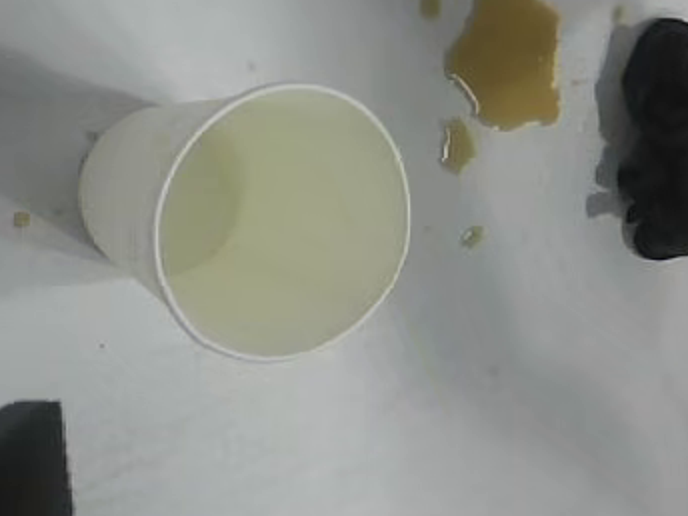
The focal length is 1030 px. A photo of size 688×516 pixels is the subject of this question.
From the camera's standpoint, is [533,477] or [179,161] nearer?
[179,161]

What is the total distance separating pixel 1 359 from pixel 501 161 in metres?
0.192

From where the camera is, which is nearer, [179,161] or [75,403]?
[179,161]

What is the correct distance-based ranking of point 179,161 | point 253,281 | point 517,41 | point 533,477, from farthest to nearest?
point 533,477
point 517,41
point 253,281
point 179,161

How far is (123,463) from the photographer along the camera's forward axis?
32.4 centimetres

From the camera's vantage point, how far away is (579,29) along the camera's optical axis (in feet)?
1.315

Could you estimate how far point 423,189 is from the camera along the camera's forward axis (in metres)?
0.371

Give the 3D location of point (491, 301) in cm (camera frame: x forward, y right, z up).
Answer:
(39.9, 5.7, -1.7)

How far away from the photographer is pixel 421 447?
0.391 m

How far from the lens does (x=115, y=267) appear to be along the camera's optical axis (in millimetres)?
311

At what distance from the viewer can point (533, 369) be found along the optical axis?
0.419 metres

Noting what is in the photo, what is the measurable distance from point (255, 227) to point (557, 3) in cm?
15.9

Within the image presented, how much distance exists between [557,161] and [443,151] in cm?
5.9

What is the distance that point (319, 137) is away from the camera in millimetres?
276

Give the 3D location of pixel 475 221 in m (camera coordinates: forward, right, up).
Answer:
(0.387, 0.050, 0.014)

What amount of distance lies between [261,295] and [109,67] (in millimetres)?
79

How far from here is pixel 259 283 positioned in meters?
0.298

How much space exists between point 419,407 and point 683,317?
0.153 m

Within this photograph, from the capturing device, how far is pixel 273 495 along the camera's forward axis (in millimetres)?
357

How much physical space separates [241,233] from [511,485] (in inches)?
6.83

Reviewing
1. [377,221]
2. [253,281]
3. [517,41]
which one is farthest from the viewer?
[517,41]

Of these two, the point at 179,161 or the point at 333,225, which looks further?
the point at 333,225

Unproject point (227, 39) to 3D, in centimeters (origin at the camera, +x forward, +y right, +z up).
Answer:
(31.9, -3.6, 6.8)
